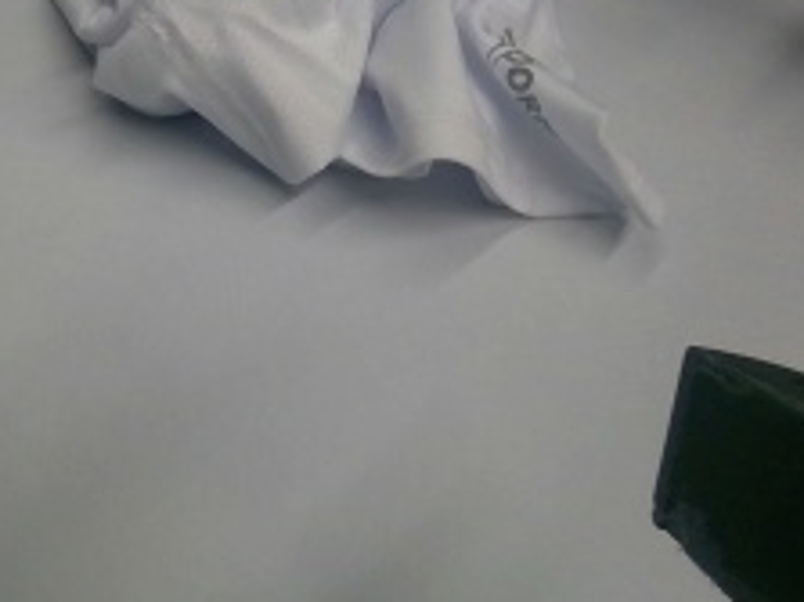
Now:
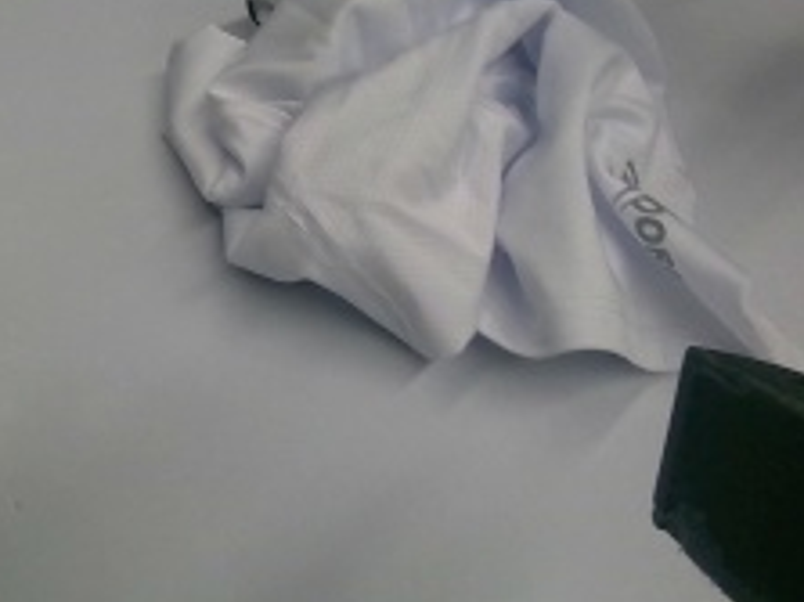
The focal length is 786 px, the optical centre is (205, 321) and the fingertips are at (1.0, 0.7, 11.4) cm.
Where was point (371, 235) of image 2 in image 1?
[231, 45]
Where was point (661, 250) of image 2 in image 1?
[529, 97]
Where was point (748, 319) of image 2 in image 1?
[605, 151]
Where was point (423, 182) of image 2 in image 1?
[291, 6]
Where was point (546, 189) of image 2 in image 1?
[412, 23]
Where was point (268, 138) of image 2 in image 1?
out of view
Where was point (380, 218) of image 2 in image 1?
[242, 29]
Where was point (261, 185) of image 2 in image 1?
[129, 10]
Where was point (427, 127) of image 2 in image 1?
out of view
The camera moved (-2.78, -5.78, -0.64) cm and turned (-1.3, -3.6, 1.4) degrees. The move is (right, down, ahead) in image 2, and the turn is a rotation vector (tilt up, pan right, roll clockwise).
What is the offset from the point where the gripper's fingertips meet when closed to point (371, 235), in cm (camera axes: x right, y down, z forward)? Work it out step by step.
Match in image 1: (231, 45)
Lens distortion: small
Corrected for the turn = (231, 45) rotated by (1.3, 3.6, -1.4) degrees = (274, 23)
Parallax in y = 23 - 235 = -212 px
Pixels from centre = 23 - 321 = -298 px
Depth = (focal length * move down - pixels from centre * move ahead) / parallax = (786 * (-5.78) - (-298) * (-0.64)) / (-212) = (-4543.08 - 190.72) / (-212) = -4733.8 / (-212) = 22.3 cm
Right of the camera = (x - centre x) * depth / focal length = (371 - 205) * 22.3 / 786 = 4.7 cm
Down from the camera = (y - centre y) * depth / focal length = (235 - 321) * 22.3 / 786 = -2.4 cm
Offset = (right, down, depth) - fingertips = (4.7, -2.4, 22.3) - (1.0, 0.7, 11.4) = (3.7, -3.1, 10.9) cm
Would the fingertips close on that exact spot? no
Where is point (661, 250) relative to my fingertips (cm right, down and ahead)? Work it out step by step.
Match in image 1: (529, 97)
Lens distortion: small
Corrected for the turn = (529, 97) rotated by (1.3, 3.6, -1.4) degrees = (585, 62)
Parallax in y = 62 - 250 = -188 px
Pixels from centre = 62 - 321 = -259 px
Depth = (focal length * move down - pixels from centre * move ahead) / parallax = (786 * (-5.78) - (-259) * (-0.64)) / (-188) = (-4543.08 - 165.76) / (-188) = -4708.84 / (-188) = 25.0 cm
Right of the camera = (x - centre x) * depth / focal length = (661 - 205) * 25.0 / 786 = 14.5 cm
Down from the camera = (y - centre y) * depth / focal length = (250 - 321) * 25.0 / 786 = -2.3 cm
Offset = (right, down, depth) - fingertips = (14.5, -2.3, 25.0) - (1.0, 0.7, 11.4) = (13.5, -3.0, 13.6) cm
Would the fingertips close on that exact spot? no
